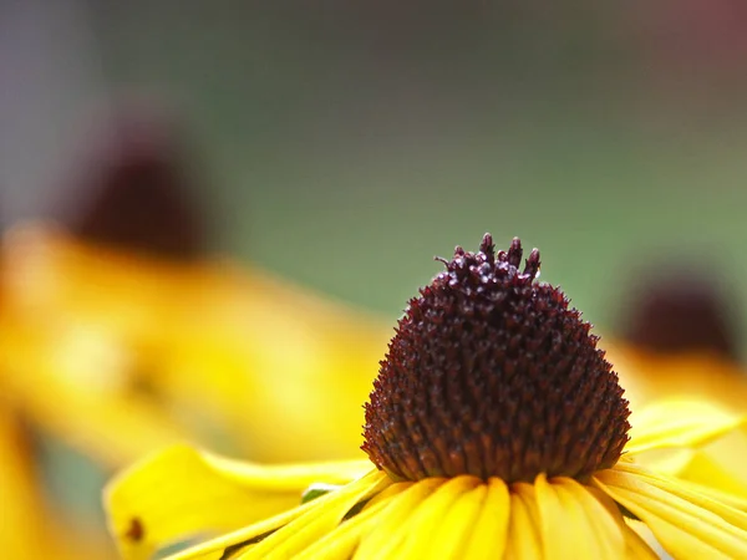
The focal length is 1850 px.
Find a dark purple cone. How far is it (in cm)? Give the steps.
Location: (494, 381)
Edges: (382, 366), (626, 401)
Span in pixels = sqrt((626 - 382)^2 + (401 - 366)^2) = 246 px
Actual span ≈ 1.7 cm
Distance from the camera = focal length * actual span / span in pixels = 1850 * 1.7 / 246 = 12.8 cm
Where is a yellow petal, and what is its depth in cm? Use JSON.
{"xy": [679, 424], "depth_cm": 14.3}
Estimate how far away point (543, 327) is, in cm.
12.8
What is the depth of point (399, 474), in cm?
12.8
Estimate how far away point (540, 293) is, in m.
0.13
